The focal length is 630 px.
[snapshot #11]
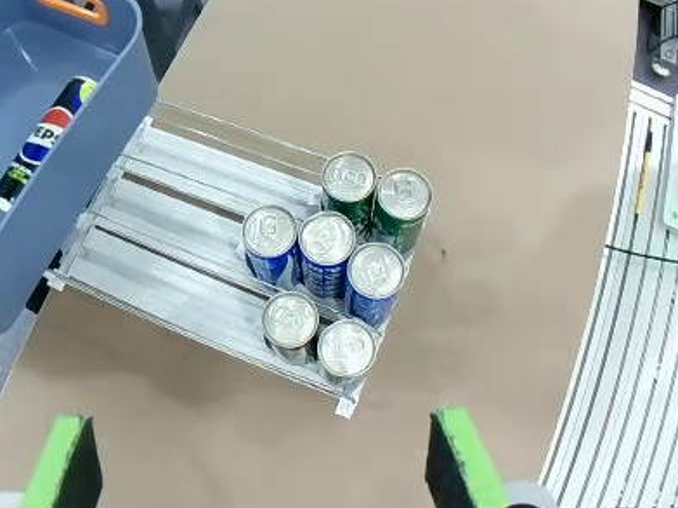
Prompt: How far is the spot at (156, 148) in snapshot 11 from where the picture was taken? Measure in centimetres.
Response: 73.2 cm.

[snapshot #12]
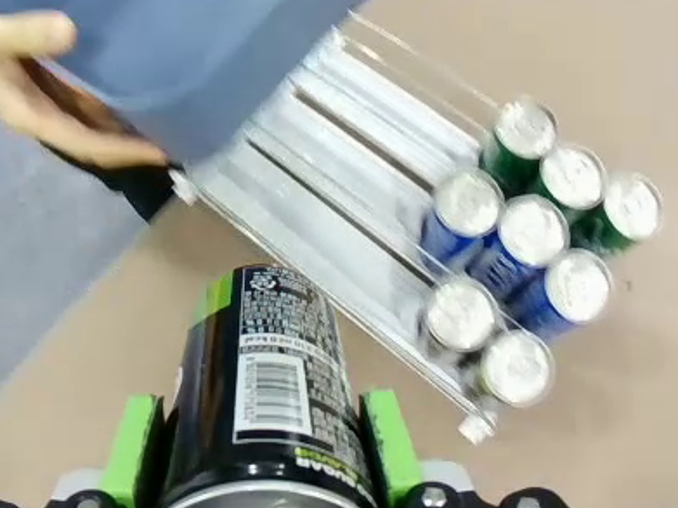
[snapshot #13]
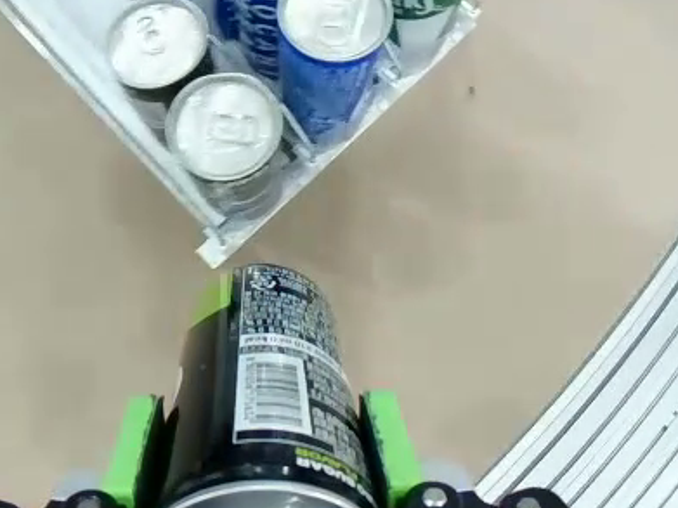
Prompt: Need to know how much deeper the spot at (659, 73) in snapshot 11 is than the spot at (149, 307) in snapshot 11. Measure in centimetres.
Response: 114.9 cm.

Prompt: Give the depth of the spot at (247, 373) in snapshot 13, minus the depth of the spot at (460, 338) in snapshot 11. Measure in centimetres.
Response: -54.2 cm.

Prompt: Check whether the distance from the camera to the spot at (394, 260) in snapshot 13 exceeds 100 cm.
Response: No.

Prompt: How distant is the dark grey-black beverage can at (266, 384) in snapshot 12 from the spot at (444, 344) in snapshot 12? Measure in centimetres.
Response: 32.6 cm.

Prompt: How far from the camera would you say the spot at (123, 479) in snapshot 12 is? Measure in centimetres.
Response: 10.8 cm.

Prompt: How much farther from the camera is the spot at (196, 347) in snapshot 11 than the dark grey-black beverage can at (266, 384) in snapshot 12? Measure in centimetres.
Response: 53.5 cm.

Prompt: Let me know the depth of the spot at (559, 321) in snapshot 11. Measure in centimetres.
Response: 68.6 cm.

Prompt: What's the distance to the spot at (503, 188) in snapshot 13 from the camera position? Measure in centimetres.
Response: 41.8 cm.

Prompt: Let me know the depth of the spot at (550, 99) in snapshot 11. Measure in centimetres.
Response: 77.4 cm.

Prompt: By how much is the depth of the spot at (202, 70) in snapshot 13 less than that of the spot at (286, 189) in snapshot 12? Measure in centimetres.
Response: 31.3 cm.

